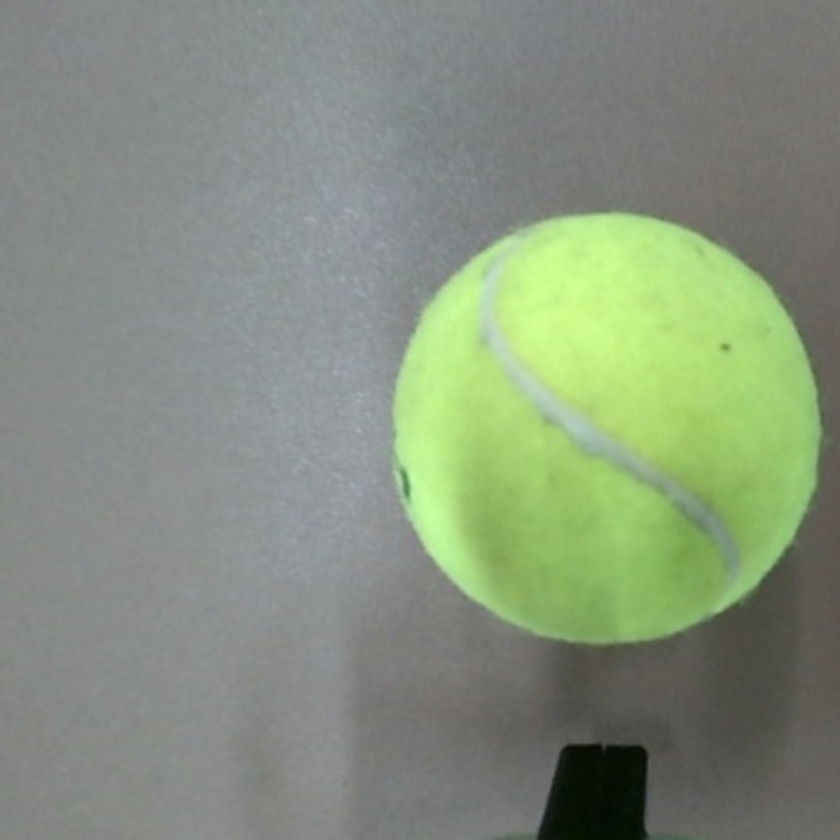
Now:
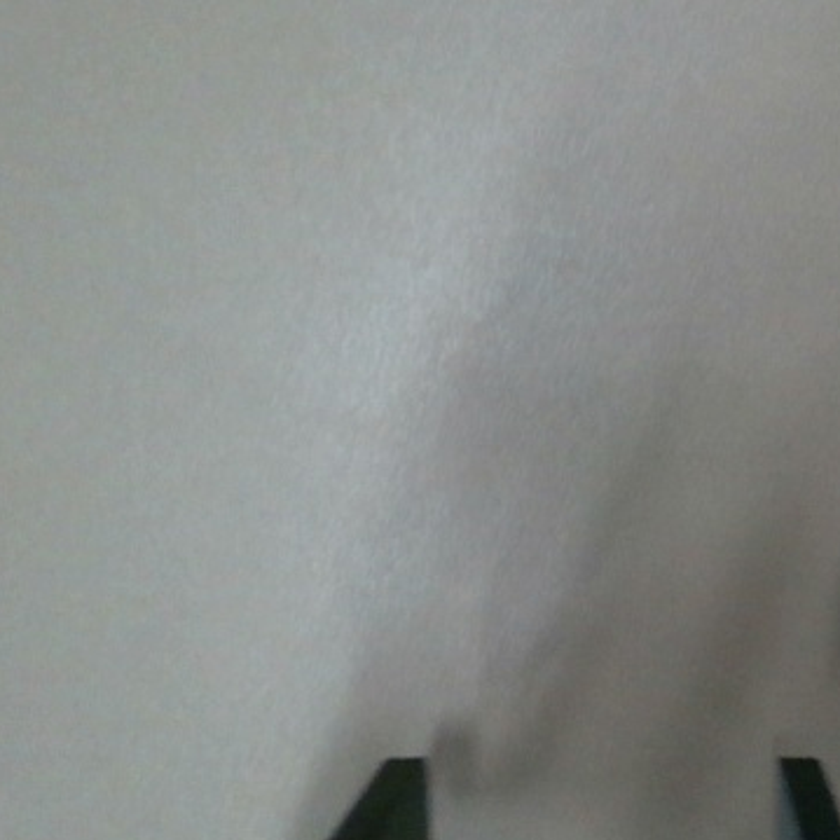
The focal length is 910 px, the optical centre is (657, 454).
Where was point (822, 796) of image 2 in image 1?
on the gripper
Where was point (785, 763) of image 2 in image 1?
on the gripper
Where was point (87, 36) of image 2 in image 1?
out of view
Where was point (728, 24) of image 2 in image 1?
out of view
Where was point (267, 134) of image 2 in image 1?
out of view
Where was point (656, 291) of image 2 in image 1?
out of view
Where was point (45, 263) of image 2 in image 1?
out of view
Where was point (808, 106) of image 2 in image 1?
out of view
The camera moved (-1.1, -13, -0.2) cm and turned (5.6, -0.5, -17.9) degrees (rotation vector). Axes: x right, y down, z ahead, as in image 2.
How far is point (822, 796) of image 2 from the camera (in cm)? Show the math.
Same point in image 1: it moves with the camera, so can't triangulate
Depth ≈ 14.0 cm
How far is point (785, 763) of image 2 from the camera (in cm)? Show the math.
Same point in image 1: it moves with the camera, so can't triangulate
Depth ≈ 15.3 cm
